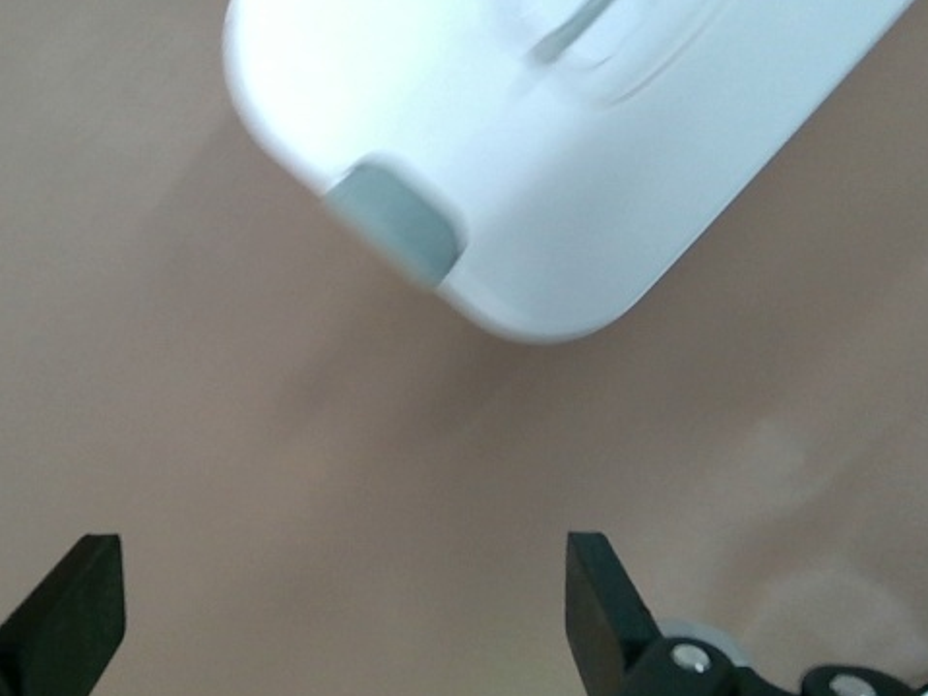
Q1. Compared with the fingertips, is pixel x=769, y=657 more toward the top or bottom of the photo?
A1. bottom

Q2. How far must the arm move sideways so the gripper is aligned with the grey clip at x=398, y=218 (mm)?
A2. right: 12

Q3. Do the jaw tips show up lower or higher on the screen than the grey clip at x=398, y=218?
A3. lower

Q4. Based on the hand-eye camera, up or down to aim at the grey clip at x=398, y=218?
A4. up

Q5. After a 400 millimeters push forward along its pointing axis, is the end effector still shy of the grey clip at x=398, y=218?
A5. no

